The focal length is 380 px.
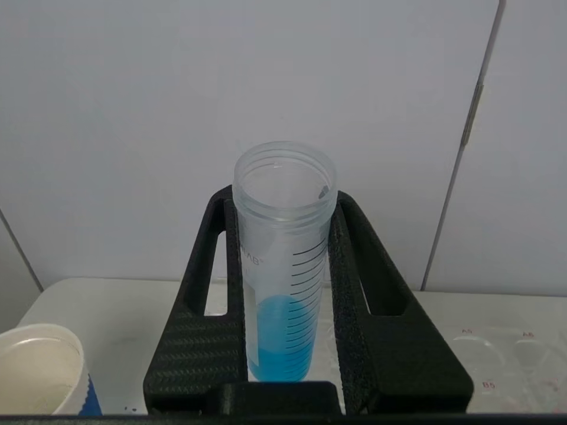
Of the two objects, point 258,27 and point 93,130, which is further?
point 93,130

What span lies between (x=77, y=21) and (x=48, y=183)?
6.13 inches

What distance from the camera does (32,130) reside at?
0.985ft

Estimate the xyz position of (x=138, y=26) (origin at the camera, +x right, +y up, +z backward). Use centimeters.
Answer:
(-9.9, 12.7, -25.0)

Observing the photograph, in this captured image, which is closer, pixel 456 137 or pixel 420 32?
pixel 420 32

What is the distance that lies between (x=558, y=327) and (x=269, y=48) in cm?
35.8

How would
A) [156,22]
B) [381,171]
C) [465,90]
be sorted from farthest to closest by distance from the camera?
[381,171], [465,90], [156,22]

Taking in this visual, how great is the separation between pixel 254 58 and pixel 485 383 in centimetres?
31.1

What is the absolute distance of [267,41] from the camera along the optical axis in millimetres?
256

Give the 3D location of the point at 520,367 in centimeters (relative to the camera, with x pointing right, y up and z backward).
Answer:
(19.7, -12.9, -33.4)

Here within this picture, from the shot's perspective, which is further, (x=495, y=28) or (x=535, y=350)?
(x=535, y=350)

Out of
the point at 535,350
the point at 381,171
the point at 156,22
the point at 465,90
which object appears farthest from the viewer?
the point at 535,350

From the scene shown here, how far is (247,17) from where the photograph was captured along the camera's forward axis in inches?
9.72

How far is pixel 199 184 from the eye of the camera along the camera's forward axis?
32.8cm

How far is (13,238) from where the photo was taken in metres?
0.384

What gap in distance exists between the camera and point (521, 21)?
0.819ft

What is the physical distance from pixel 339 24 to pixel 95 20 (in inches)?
6.48

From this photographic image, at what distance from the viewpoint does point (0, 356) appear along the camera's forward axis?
9.16 inches

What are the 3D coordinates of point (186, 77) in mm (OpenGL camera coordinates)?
(-71, 99, -271)

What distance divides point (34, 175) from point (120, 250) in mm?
107

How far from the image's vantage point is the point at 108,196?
33.9cm

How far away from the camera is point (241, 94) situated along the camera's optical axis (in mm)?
279

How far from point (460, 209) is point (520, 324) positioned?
0.130 metres
